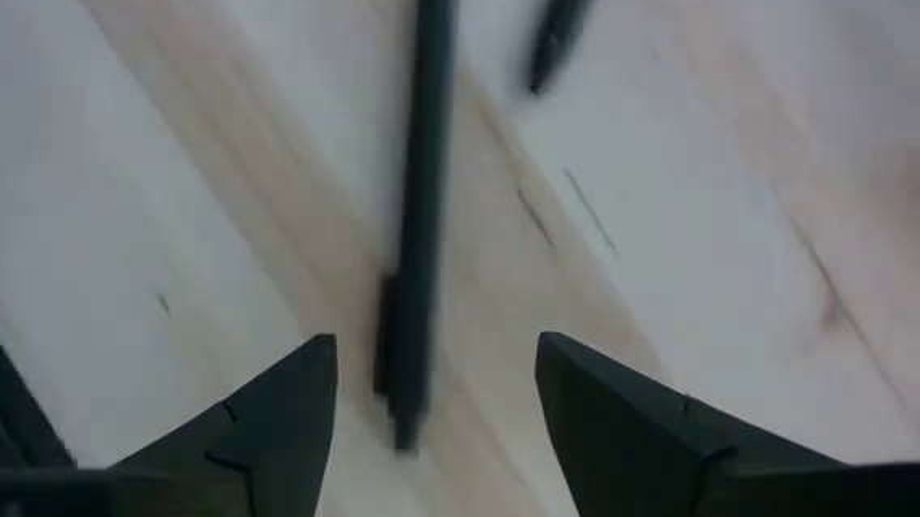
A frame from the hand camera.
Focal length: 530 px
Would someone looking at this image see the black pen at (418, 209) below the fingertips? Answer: No.
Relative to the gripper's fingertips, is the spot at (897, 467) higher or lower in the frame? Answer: Lower.
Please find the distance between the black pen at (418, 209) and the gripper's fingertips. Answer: 4cm.
